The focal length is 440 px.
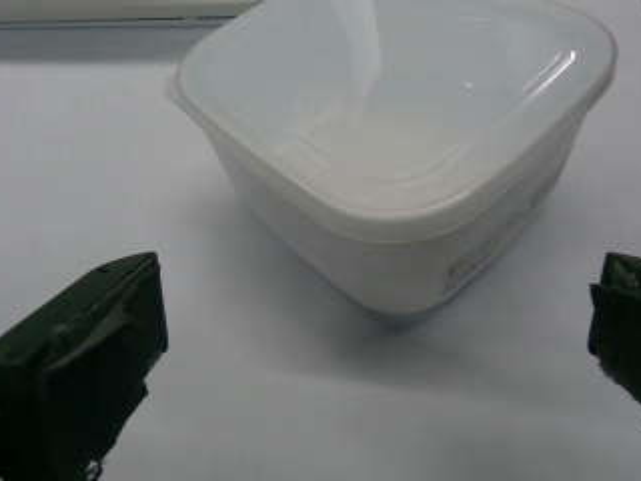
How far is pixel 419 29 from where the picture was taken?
0.507 feet

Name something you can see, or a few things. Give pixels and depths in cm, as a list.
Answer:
- lidded container (395, 149): 12.2 cm

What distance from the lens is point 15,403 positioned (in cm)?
5.7

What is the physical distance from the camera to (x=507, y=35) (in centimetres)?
14.6

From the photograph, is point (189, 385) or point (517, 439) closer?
point (517, 439)

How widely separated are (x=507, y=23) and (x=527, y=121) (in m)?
0.051

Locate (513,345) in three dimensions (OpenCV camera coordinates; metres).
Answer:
(0.067, 0.036, 0.147)

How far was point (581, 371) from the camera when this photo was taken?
0.138 m

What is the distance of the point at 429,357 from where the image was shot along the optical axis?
0.151 m

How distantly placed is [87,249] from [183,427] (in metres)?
0.102

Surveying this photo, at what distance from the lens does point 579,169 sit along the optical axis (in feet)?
0.607

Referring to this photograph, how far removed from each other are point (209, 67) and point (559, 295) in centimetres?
15.0

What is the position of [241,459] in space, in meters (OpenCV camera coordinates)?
(-0.026, 0.072, 0.144)

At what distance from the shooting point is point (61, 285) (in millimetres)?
197

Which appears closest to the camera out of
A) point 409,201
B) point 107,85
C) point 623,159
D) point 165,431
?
point 409,201

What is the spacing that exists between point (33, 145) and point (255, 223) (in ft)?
0.526

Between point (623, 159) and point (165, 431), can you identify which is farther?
point (623, 159)

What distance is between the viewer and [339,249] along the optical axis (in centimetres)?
14.0
